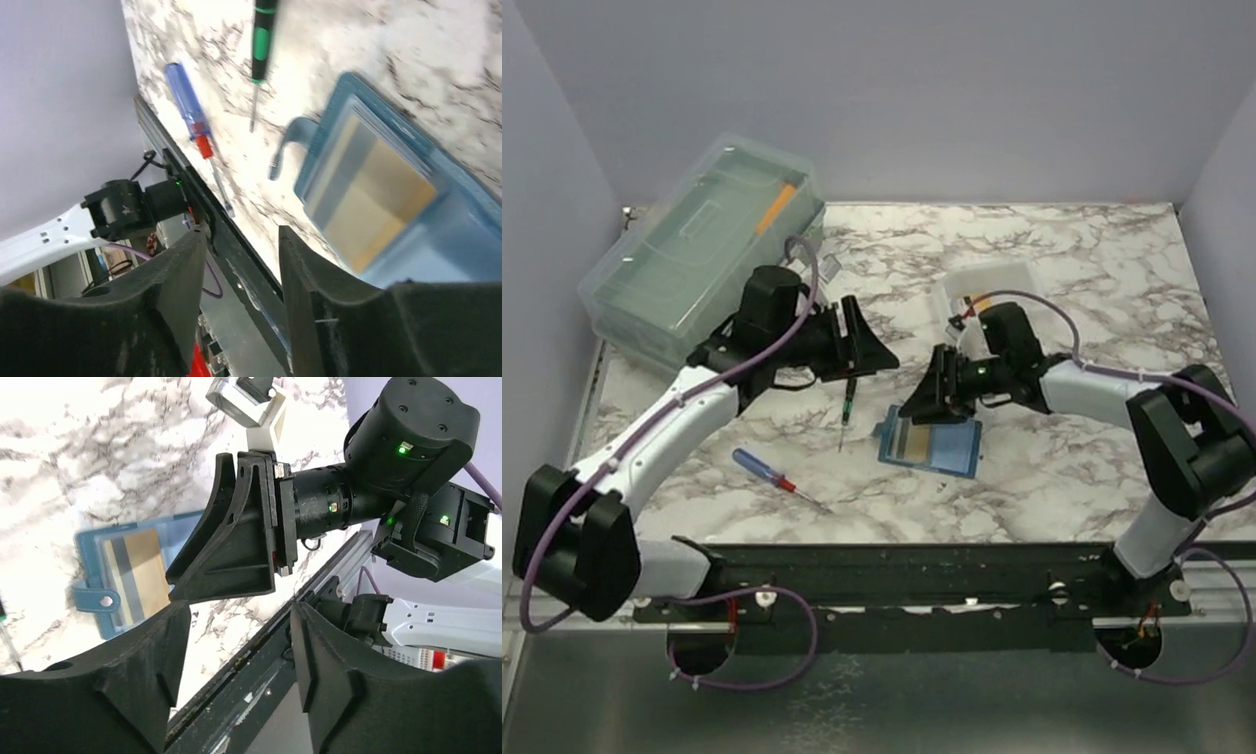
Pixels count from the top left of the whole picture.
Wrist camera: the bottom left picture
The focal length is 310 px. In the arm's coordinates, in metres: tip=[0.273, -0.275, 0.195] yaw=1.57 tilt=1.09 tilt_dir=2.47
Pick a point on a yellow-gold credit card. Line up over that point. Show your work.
Yellow-gold credit card: at (147, 566)
Where the gripper would land: (83, 575)
Offset right in the image ≈ 0.058 m
Offset up in the image ≈ 0.005 m
Image right, in the arm's axes = (cos(yaw), sin(yaw)) = (cos(1.57), sin(1.57)) = (0.001, 1.000)
Image up, in the arm's axes = (-sin(yaw), cos(yaw)) = (-1.000, 0.001)
Move = offset right * image right + offset up * image up = 0.058 * (0.001, 1.000) + 0.005 * (-1.000, 0.001) = (-0.005, 0.058) m
New position = tip + move = (0.273, -0.275) + (-0.005, 0.058) = (0.268, -0.217) m
Length of the move = sqrt((-0.005)^2 + 0.058^2) = 0.058 m
Lined up already (within 0.02 m)? 0.058 >= 0.02, so no
